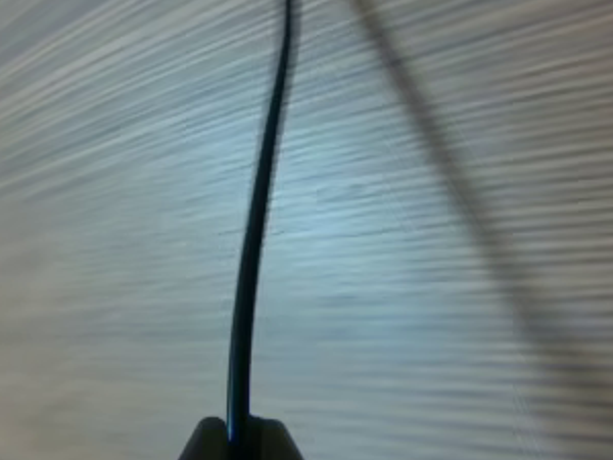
Distance of the point at [97, 62] from the lens?
A. 20 centimeters B. 39 centimeters C. 79 centimeters
A. 20 centimeters
For the point at [370, 217] and the point at [48, 160], which is farther from the camera?
A. the point at [370, 217] B. the point at [48, 160]
B. the point at [48, 160]
distance the point at [370, 217] and the point at [530, 416]
A. 5 centimeters B. 18 centimeters C. 2 centimeters D. 9 centimeters
A. 5 centimeters
